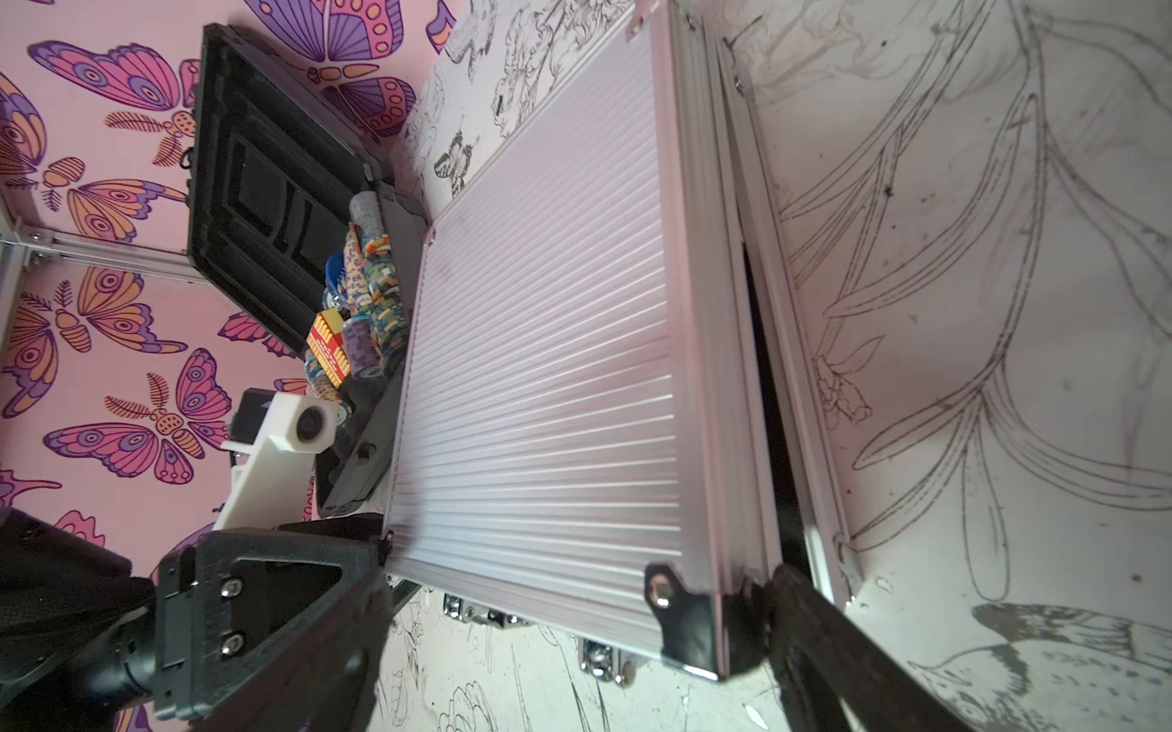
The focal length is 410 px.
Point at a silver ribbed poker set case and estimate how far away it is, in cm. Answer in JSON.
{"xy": [583, 499], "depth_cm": 12.7}
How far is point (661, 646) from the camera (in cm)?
9.7
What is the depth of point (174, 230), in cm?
67.6
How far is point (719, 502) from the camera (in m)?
0.095
